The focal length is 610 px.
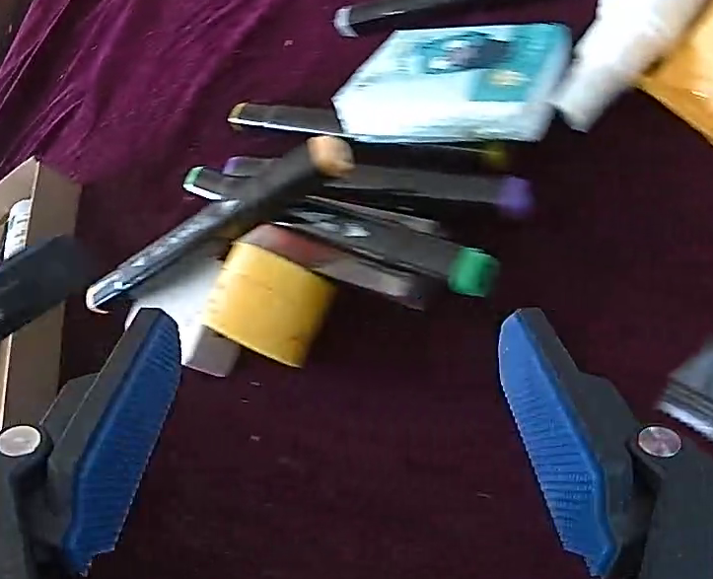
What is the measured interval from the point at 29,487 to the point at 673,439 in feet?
0.295

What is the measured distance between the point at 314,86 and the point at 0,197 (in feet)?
0.817

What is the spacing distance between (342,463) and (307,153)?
0.105 m

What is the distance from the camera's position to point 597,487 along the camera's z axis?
7.4 cm

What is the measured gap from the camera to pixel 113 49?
1.338ft

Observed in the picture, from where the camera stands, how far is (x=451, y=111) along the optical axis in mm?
186

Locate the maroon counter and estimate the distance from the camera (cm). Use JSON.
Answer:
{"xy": [348, 556], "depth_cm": 19.0}

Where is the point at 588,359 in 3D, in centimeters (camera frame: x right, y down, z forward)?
(6.7, 2.2, 16.9)

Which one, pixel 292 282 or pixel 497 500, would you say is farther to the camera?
pixel 292 282

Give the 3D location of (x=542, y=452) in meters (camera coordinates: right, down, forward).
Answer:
(0.030, 0.028, 0.095)

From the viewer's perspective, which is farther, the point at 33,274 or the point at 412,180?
the point at 412,180

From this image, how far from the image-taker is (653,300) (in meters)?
0.162

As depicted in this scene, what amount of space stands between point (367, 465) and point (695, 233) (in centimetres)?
12.6

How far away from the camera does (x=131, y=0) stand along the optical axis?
41.7cm

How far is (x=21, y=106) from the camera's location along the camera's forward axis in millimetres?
472

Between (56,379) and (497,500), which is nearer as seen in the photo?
(497,500)

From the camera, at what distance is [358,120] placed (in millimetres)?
214

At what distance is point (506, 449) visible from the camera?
17.4cm
